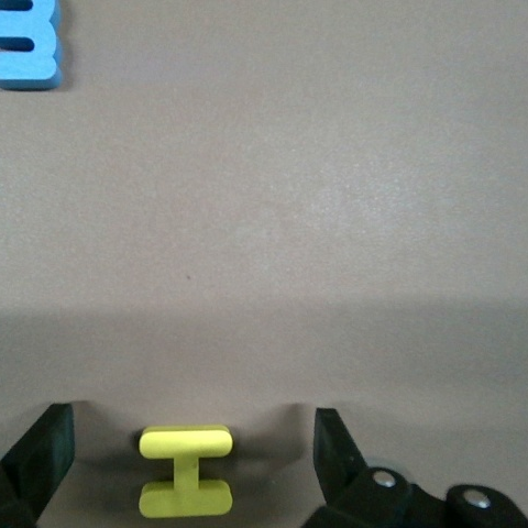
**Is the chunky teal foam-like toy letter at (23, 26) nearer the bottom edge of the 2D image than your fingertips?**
No

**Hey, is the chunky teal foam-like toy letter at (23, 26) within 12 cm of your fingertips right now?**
No

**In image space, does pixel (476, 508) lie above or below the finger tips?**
Below

